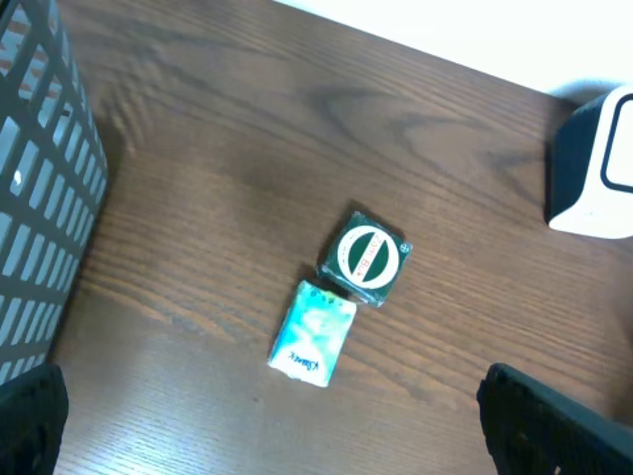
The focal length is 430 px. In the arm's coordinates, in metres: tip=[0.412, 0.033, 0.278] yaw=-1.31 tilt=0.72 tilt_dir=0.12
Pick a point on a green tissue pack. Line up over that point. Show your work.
Green tissue pack: pixel (315, 334)
Spot straight below the gripper: (225, 360)
Error right in the image ≈ 0.071 m
Error up in the image ≈ 0.022 m
Image right, in the arm's axes = (cos(yaw), sin(yaw)) = (cos(-1.31), sin(-1.31)) = (0.258, -0.966)
Image up, in the arm's axes = (-sin(yaw), cos(yaw)) = (0.966, 0.258)
Move = error right · image right + error up · image up = 0.071 · (0.258, -0.966) + 0.022 · (0.966, 0.258) = (0.040, -0.063) m
Goal = tip + move = (0.412, 0.033) + (0.040, -0.063) = (0.452, -0.030) m
Distance to move = √(0.040² + (-0.063)²) = 0.075 m
Lined up before moving (within 0.02 m)? 0.075 ≥ 0.02, so no
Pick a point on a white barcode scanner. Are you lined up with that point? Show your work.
White barcode scanner: pixel (623, 161)
Spot straight below the gripper: (225, 360)
Error right in the image ≈ 0.338 m
Error up in the image ≈ 0.173 m
Image right, in the arm's axes = (cos(yaw), sin(yaw)) = (cos(-1.31), sin(-1.31)) = (0.258, -0.966)
Image up, in the arm's axes = (-sin(yaw), cos(yaw)) = (0.966, 0.258)
Move = error right · image right + error up · image up = 0.338 · (0.258, -0.966) + 0.173 · (0.966, 0.258) = (0.254, -0.282) m
Goal = tip + move = (0.412, 0.033) + (0.254, -0.282) = (0.666, -0.249) m
Distance to move = √(0.254² + (-0.282)²) = 0.380 m
Lined up (within 0.02 m)? 0.380 ≥ 0.02, so no
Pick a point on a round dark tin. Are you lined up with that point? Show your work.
Round dark tin: pixel (369, 253)
Spot straight below the gripper: (225, 360)
Error right in the image ≈ 0.121 m
Error up in the image ≈ 0.092 m
Image right, in the arm's axes = (cos(yaw), sin(yaw)) = (cos(-1.31), sin(-1.31)) = (0.258, -0.966)
Image up, in the arm's axes = (-sin(yaw), cos(yaw)) = (0.966, 0.258)
Move = error right · image right + error up · image up = 0.121 · (0.258, -0.966) + 0.092 · (0.966, 0.258) = (0.120, -0.093) m
Goal = tip + move = (0.412, 0.033) + (0.120, -0.093) = (0.532, -0.060) m
Distance to move = √(0.120² + (-0.093)²) = 0.152 m
Lined up (within 0.02 m)? 0.152 ≥ 0.02, so no
